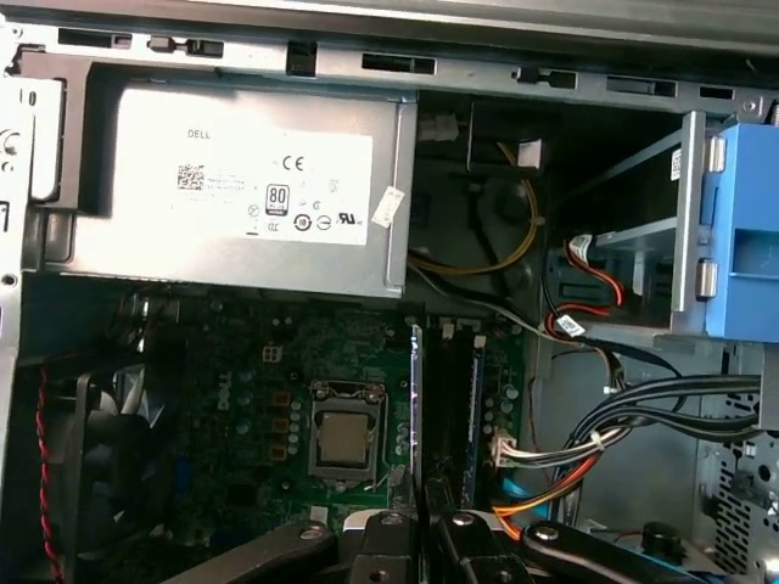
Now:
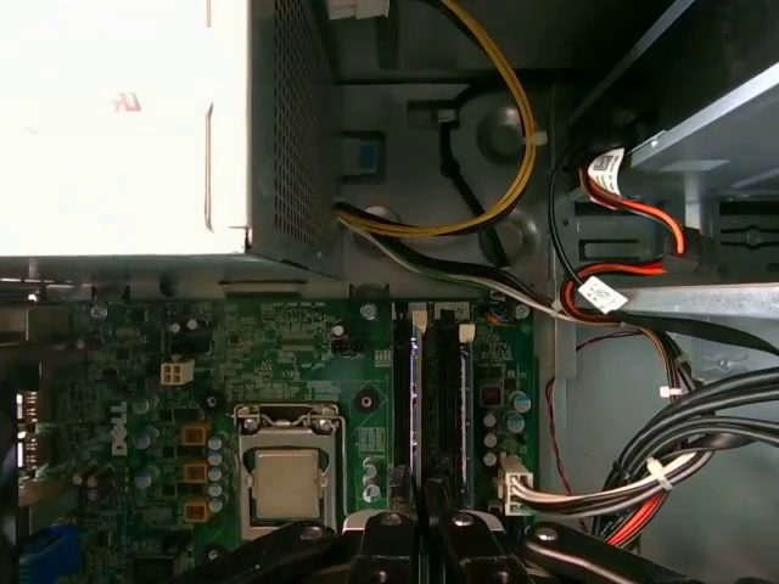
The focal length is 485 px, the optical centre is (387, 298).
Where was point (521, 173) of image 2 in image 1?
[526, 240]
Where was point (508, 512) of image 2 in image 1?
[497, 464]
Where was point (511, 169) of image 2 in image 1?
[518, 231]
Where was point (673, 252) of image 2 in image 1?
[615, 304]
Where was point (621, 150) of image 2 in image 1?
[590, 235]
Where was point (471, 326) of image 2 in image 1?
[483, 337]
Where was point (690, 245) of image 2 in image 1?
[625, 300]
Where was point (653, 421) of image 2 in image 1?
[596, 408]
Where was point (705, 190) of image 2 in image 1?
[647, 257]
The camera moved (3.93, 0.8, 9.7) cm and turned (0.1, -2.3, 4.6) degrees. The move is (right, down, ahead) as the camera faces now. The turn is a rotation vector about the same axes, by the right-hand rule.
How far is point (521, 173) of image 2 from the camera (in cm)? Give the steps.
Match in image 1: (526, 240)
Lens distortion: small
Without the rotation = (526, 240) rotated by (-0.1, 2.3, -4.6) degrees = (542, 228)
Disparity in y = 228 - 173 = 55 px
Pixels from centre = 228 - 298 = -70 px
Depth = (focal length * move down - pixels from centre * move ahead) / disparity = (485 * 0.8 - (-70) * 9.7) / 55 = (388 - (-679)) / 55 = 1067 / 55 = 19.4 cm
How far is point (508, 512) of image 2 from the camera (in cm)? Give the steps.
Match in image 1: (497, 464)
Lens distortion: small
Without the rotation = (497, 464) rotated by (-0.1, 2.3, -4.6) degrees = (531, 456)
Disparity in y = 456 - 512 = -56 px
Pixels from centre = 456 - 298 = 158 px
Depth = (focal length * move down - pixels from centre * move ahead) / disparity = (485 * 0.8 - 158 * 9.7) / (-56) = (388 - 1532.6) / (-56) = -1144.6 / (-56) = 20.4 cm
